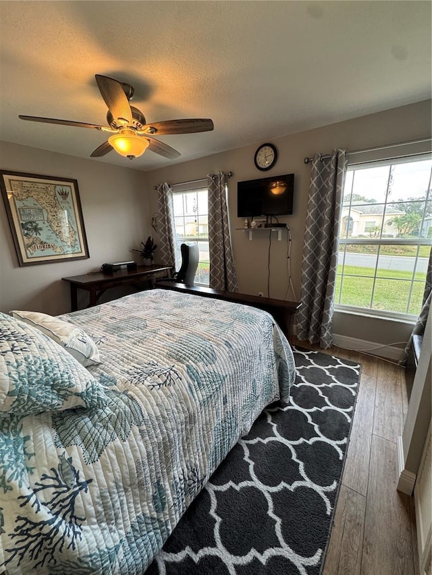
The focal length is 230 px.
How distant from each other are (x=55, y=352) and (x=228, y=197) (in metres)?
2.91

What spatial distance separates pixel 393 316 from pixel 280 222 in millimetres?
1610

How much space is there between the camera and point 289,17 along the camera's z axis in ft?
3.94

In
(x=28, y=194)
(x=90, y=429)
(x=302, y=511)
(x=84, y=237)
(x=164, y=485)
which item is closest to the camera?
(x=90, y=429)

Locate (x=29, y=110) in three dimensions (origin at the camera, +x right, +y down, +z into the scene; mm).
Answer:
(-1653, -1566, 2035)

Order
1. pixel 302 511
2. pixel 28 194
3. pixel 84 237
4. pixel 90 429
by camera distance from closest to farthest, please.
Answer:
pixel 90 429 < pixel 302 511 < pixel 28 194 < pixel 84 237

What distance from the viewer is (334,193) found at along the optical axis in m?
2.39

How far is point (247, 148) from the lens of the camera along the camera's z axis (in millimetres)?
2967

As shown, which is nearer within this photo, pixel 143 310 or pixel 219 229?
pixel 143 310

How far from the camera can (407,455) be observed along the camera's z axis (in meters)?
1.21

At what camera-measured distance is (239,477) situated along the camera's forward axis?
1.29 meters

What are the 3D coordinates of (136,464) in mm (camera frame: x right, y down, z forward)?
(-282, 629, 818)

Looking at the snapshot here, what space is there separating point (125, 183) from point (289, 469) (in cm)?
424

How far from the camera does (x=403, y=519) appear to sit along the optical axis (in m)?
1.10

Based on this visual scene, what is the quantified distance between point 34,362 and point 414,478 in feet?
6.01

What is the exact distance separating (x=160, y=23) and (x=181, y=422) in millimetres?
2016

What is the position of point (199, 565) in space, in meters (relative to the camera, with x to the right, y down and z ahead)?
(-0.07, 1.16, 0.96)

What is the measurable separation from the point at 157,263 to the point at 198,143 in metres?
2.15

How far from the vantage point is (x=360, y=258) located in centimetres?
253

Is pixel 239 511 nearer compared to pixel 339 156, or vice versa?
pixel 239 511

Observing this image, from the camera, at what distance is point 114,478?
76cm

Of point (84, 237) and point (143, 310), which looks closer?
point (143, 310)

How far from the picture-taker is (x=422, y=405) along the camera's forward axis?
1.10m
